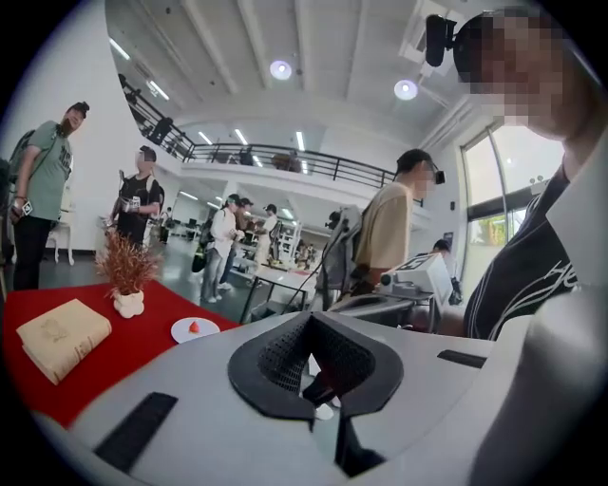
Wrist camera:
What distance is the spot at (285, 114) from the camera at (meters)? Roughly is fine.
about 3.8 meters

Next, the distance between the spot at (241, 179) and the spot at (353, 155). [meters] Roughly is fine.
about 3.2 meters

Is the camera closer to the strawberry located at (193, 327) than to the spot at (241, 179)? (Y/N)
Y

Distance from camera: which is greater, the spot at (353, 155) or the spot at (289, 129)?
the spot at (289, 129)

Let me know the depth of the spot at (193, 150). [meters] Roughly is fine.
about 3.9 meters

